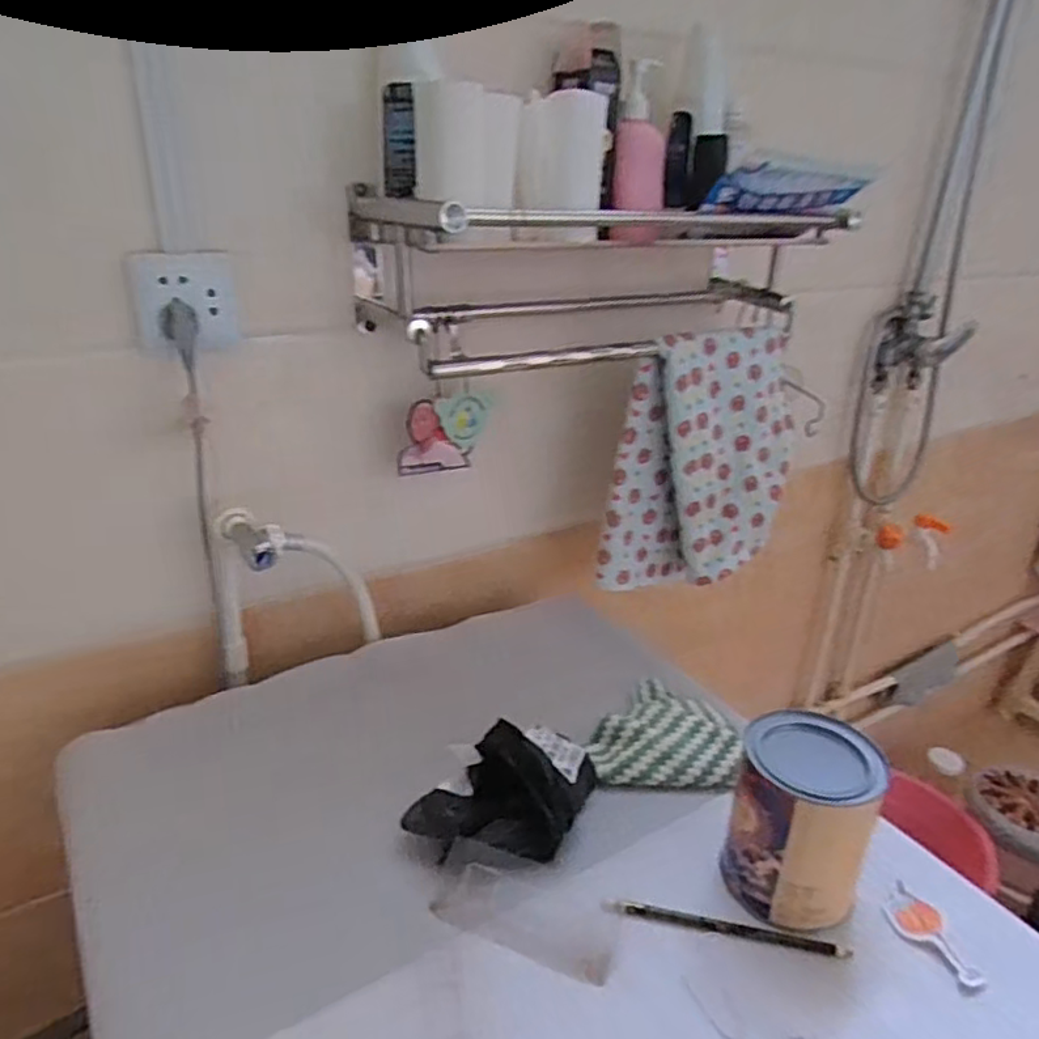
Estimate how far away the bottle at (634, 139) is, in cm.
83.1
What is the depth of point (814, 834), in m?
0.524
